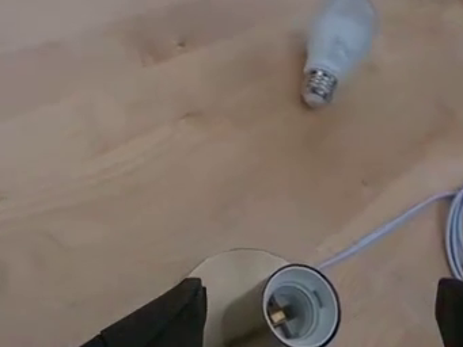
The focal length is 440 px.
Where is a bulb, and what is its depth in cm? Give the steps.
Pixel: (334, 44)
Edge pixels: (310, 32), (355, 65)
Apparent size = √((355 - 310)² + (65 - 32)²) = 56 px
True size ≈ 4.7 cm
Depth = focal length × true size / apparent size = 440 × 4.7 / 56 = 36.9 cm
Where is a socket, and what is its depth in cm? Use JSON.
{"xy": [280, 328], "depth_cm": 19.3}
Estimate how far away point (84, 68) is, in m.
0.277
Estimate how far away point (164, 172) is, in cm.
27.4
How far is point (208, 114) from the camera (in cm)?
30.6
